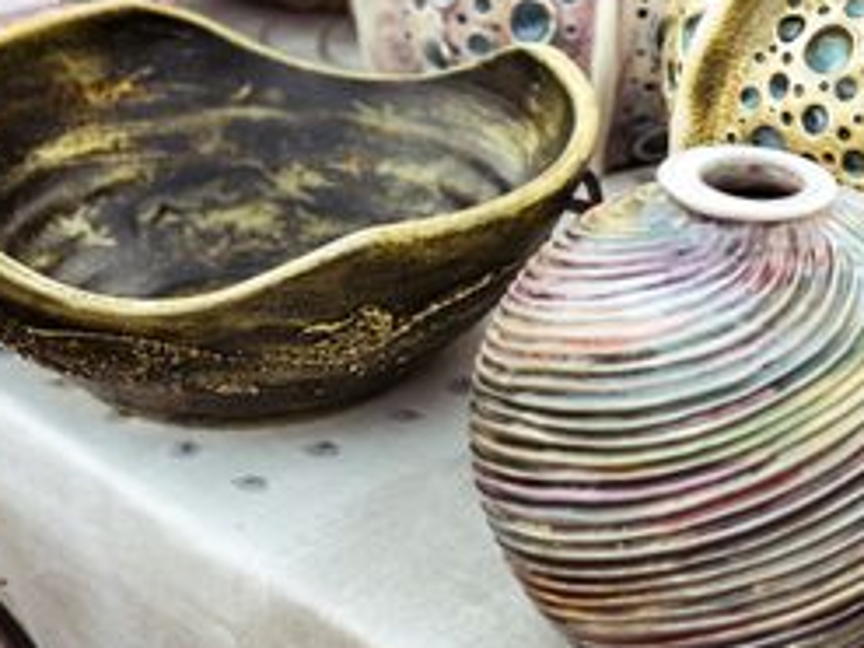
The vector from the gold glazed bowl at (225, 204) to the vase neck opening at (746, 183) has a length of 297 millimetres.
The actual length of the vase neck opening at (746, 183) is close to 47 millimetres.
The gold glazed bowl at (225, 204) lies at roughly 1307 millimetres from the camera.
